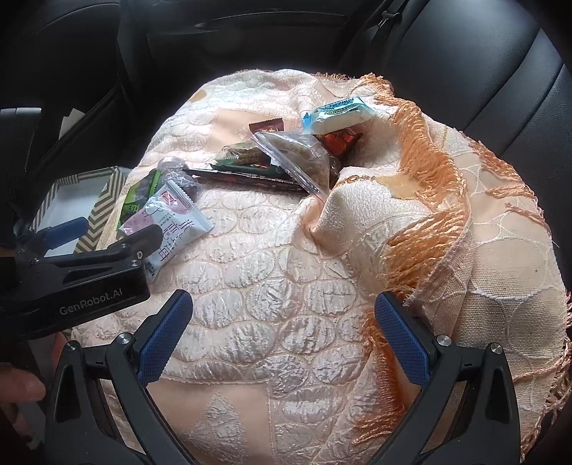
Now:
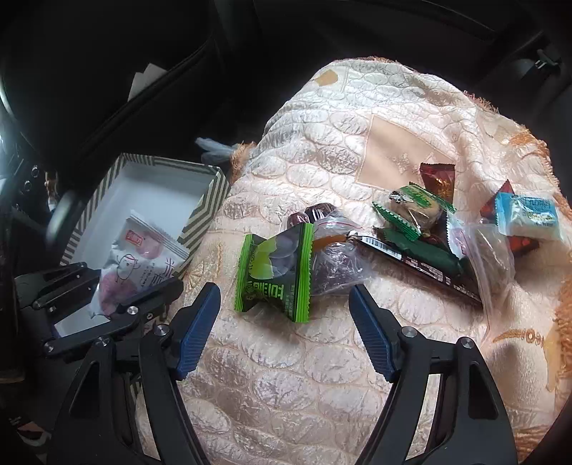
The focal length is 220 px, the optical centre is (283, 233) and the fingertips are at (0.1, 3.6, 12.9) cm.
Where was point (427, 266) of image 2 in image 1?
[241, 173]
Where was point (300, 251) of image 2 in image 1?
[151, 185]
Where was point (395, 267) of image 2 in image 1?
[222, 183]
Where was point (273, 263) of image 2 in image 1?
[136, 193]
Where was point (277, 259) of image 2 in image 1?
[138, 191]
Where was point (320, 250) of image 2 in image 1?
[160, 179]
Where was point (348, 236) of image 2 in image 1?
[179, 168]
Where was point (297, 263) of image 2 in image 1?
[148, 191]
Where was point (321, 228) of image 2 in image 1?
[163, 168]
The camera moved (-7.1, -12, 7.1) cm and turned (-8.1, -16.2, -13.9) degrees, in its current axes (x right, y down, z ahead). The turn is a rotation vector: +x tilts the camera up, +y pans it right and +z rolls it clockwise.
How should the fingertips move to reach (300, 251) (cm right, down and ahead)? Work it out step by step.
Match in image 1: (151, 185)
Lens distortion: too large to triangulate
Depth by eye ≈ 13.4 cm
Right of the camera = (x - centre x) · depth / focal length = (300 - 283) · 13.4 / 220 = 1.0 cm
Down from the camera = (y - centre y) · depth / focal length = (251 - 233) · 13.4 / 220 = 1.1 cm
Offset = (right, down, depth) - fingertips = (1.0, 1.1, 13.4) - (0.1, 3.6, 12.9) = (0.9, -2.5, 0.5) cm
Is that point where the fingertips would close? no
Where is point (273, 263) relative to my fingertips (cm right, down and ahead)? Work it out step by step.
Match in image 1: (136, 193)
Lens distortion: too large to triangulate
Depth by eye ≈ 13.8 cm
Right of the camera = (x - centre x) · depth / focal length = (273 - 283) · 13.8 / 220 = -0.6 cm
Down from the camera = (y - centre y) · depth / focal length = (263 - 233) · 13.8 / 220 = 1.9 cm
Offset = (right, down, depth) - fingertips = (-0.6, 1.9, 13.8) - (0.1, 3.6, 12.9) = (-0.7, -1.7, 0.9) cm
Is that point where the fingertips would close? maybe
